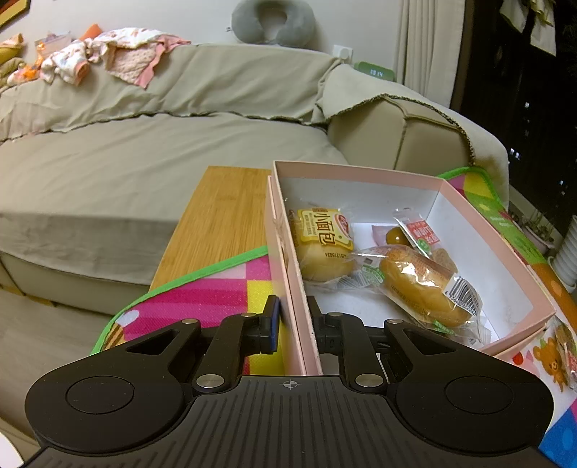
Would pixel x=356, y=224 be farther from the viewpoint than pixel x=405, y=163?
No.
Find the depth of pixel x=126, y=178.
Approximately 46.5 centimetres.
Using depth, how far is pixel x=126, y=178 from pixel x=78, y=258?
Approximately 21.1 centimetres.
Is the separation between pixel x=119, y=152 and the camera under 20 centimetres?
No.
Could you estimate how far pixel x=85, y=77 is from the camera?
Approximately 68.7 centimetres.
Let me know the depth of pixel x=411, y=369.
Approximately 6.1 centimetres.
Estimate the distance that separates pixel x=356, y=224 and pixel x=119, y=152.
Approximately 58.2 centimetres.
